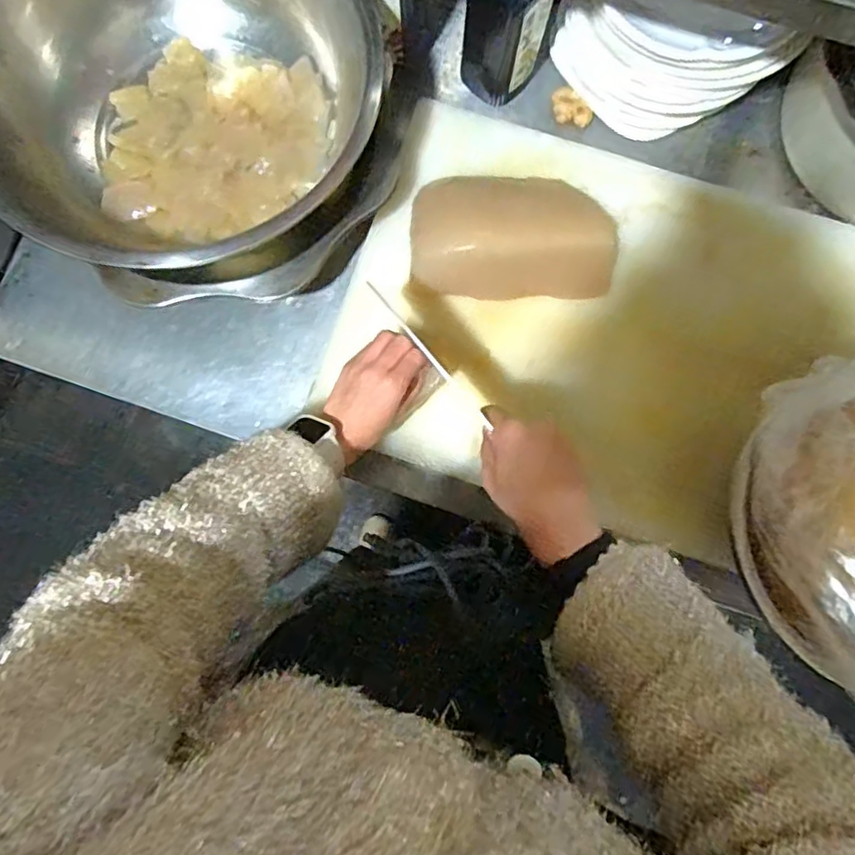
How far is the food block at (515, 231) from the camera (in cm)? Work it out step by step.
Edges: (409, 240), (619, 240)
True size ≈ 21.7 cm
Size in pixels = 619 - 409 = 210 px
Focal length ≈ 620 px
Distance = focal length * true size / size in pixels = 620 * 21.7 / 210 = 64.1 cm
